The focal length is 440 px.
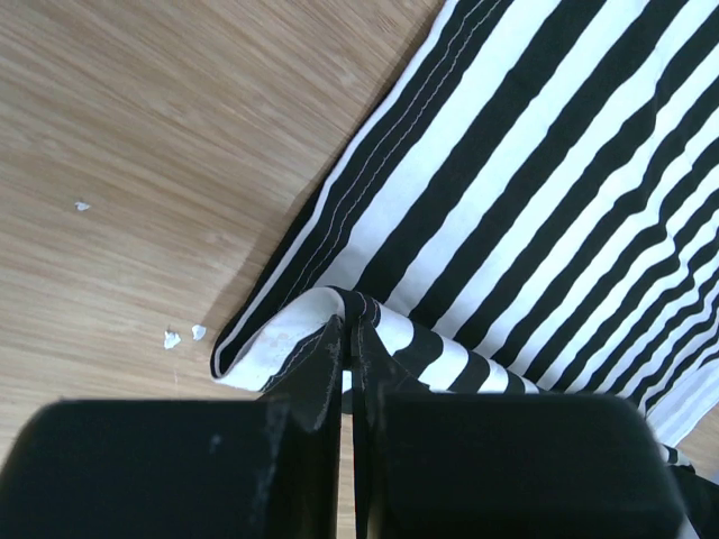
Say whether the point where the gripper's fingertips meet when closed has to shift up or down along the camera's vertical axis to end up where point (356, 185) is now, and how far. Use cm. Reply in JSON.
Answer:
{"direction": "up", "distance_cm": 5.2}

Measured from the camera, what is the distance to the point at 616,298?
11.53 inches

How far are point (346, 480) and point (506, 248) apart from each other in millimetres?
163

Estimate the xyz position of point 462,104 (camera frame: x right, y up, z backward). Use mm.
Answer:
(41, 68, -178)

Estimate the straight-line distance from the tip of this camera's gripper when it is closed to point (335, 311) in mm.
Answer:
17

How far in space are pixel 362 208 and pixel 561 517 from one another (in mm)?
158

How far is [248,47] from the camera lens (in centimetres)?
13.7

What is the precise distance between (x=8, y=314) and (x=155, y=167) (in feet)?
0.224

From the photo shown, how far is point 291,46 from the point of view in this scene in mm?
142

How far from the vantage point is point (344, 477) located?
0.093 m

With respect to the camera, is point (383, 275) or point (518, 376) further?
point (518, 376)

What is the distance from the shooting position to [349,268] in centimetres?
19.1

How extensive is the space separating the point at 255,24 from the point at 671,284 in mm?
327

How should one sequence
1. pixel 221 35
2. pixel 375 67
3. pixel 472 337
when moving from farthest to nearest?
pixel 472 337, pixel 375 67, pixel 221 35

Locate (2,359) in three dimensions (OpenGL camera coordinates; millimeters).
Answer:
(-121, -30, -148)

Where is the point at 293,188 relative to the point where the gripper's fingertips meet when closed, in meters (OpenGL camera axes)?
(-0.021, 0.049, -0.015)

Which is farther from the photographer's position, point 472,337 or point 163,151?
point 472,337

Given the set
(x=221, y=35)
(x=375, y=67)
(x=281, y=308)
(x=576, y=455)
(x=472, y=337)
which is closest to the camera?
(x=576, y=455)

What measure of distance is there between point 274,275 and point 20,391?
98mm

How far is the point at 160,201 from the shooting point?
0.481ft

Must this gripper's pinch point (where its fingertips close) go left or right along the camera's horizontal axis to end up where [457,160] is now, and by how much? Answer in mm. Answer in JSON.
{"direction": "right", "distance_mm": 45}

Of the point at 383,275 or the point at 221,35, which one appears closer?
the point at 221,35

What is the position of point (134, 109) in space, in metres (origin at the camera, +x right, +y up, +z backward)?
(-0.068, 0.049, -0.131)

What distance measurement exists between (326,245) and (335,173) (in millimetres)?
30

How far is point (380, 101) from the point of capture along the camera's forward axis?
0.536 feet

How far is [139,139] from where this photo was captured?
136mm

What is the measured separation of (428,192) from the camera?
7.51 inches
